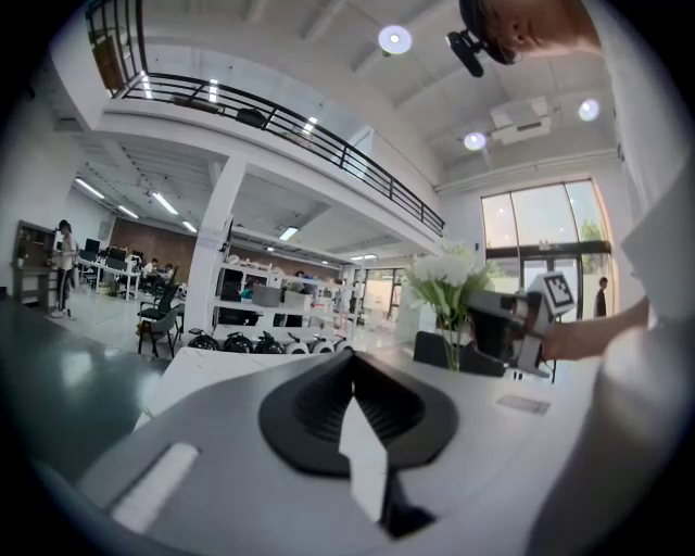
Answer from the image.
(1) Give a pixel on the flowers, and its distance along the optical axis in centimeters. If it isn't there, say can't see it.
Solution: x=446, y=273, 21 centimetres
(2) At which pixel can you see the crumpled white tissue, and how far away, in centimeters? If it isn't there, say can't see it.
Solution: can't see it
